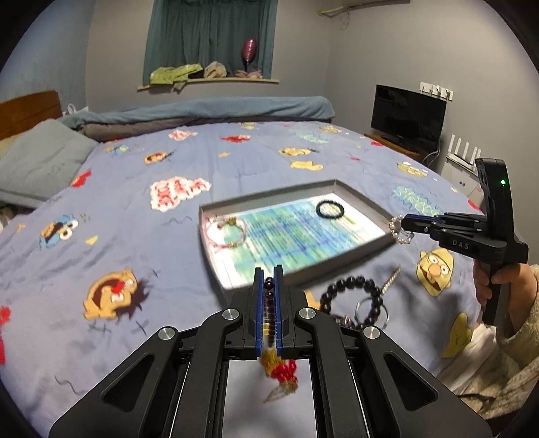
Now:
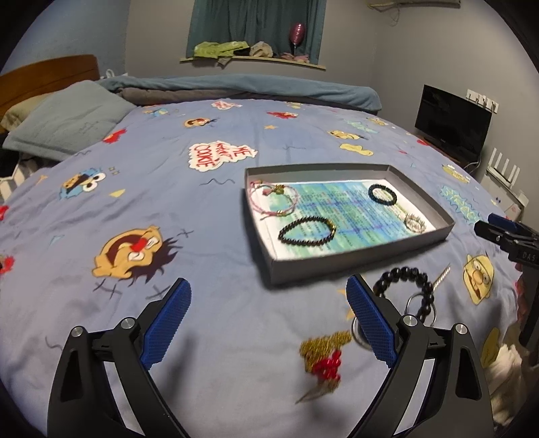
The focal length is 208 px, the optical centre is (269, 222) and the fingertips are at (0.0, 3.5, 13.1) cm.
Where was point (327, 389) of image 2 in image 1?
[289, 389]
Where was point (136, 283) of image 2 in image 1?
[122, 321]
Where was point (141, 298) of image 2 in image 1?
[127, 332]
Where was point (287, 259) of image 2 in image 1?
[239, 286]
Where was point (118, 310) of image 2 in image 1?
[112, 346]
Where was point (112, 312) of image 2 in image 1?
[106, 348]
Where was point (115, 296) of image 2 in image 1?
[106, 334]
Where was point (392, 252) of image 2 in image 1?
[338, 264]
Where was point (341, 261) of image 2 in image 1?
[288, 281]
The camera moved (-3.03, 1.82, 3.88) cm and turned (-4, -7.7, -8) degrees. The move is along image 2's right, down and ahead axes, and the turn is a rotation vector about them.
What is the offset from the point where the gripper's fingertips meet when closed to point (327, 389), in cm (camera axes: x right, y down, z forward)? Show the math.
Match in image 1: (289, 389)
Lens distortion: too large to triangulate
Depth by eye ≈ 12.5 cm
Right of the camera ≈ 4.8 cm
Down from the camera ≈ 13.7 cm
From the fingertips = (right, down, depth) − fingertips = (4.8, 13.7, 12.5) − (0.0, 3.5, 13.1) = (4.8, 10.2, -0.6) cm
Between the fingers? no
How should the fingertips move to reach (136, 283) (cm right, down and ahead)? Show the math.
Match in image 1: (122, 321)
Lens distortion: too large to triangulate
Depth by eye ≈ 16.9 cm
Right of the camera ≈ -13.1 cm
Down from the camera ≈ 6.0 cm
From the fingertips = (right, down, depth) − fingertips = (-13.1, 6.0, 16.9) − (0.0, 3.5, 13.1) = (-13.1, 2.5, 3.8) cm
Between the fingers? no
